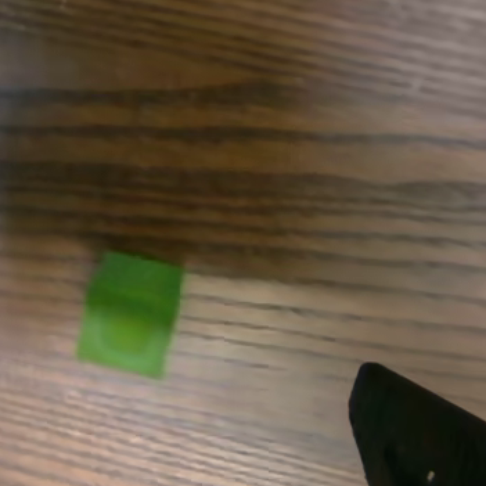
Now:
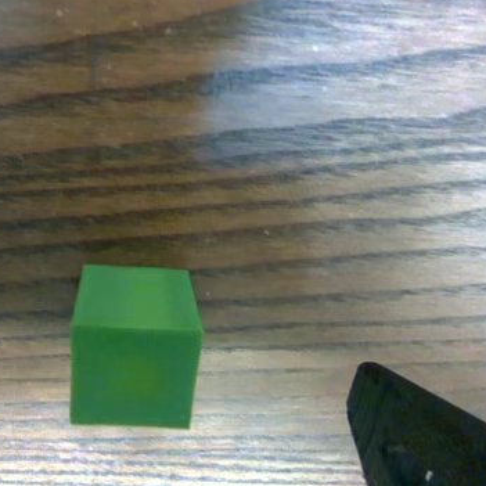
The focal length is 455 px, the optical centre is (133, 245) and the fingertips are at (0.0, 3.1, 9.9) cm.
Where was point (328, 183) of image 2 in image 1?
[299, 220]
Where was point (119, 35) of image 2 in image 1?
[157, 92]
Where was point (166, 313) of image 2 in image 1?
[155, 302]
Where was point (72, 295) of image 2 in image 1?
[93, 271]
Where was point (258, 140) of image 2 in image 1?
[248, 181]
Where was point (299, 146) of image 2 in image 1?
[279, 190]
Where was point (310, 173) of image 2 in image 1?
[285, 211]
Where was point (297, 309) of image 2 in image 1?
[272, 315]
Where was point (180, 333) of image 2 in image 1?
[162, 320]
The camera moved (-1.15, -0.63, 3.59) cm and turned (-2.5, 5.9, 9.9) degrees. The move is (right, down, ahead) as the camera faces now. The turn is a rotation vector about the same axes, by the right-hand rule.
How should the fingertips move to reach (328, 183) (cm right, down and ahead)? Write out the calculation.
Same point in image 1: (299, 220)
Lens distortion: small
With the camera's turn undone = (299, 220) rotated by (2.5, -5.9, -9.9) degrees = (240, 178)
Parallax in x = 240 - 328 = -88 px
Pixels from centre = 240 - 133 = 107 px
Depth = (focal length * move right - pixels from centre * move ahead) / parallax = (455 * (-1.15) - 107 * 3.59) / (-88) = (-523.25 - 384.13) / (-88) = -907.38 / (-88) = 10.3 cm
Right of the camera = (x - centre x) * depth / focal length = (328 - 133) * 10.3 / 455 = 4.4 cm
Down from the camera = (y - centre y) * depth / focal length = (183 - 245) * 10.3 / 455 = -1.4 cm
Offset = (right, down, depth) - fingertips = (4.4, -1.4, 10.3) - (0.0, 3.1, 9.9) = (4.4, -4.5, 0.4) cm
Would the fingertips close on that exact spot? no
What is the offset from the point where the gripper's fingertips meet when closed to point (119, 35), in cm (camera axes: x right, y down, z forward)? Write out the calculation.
Same point in image 1: (157, 92)
Lens distortion: small
With the camera's turn undone = (157, 92) rotated by (2.5, -5.9, -9.9) degrees = (81, 71)
Parallax in x = 81 - 119 = -38 px
Pixels from centre = 81 - 133 = -52 px
Depth = (focal length * move right - pixels from centre * move ahead) / parallax = (455 * (-1.15) - (-52) * 3.59) / (-38) = (-523.25 - (-186.68)) / (-38) = -336.57 / (-38) = 8.9 cm
Right of the camera = (x - centre x) * depth / focal length = (119 - 133) * 8.9 / 455 = -0.3 cm
Down from the camera = (y - centre y) * depth / focal length = (35 - 245) * 8.9 / 455 = -4.1 cm
Offset = (right, down, depth) - fingertips = (-0.3, -4.1, 8.9) - (0.0, 3.1, 9.9) = (-0.3, -7.2, -1.0) cm
Would the fingertips close on that exact spot? no
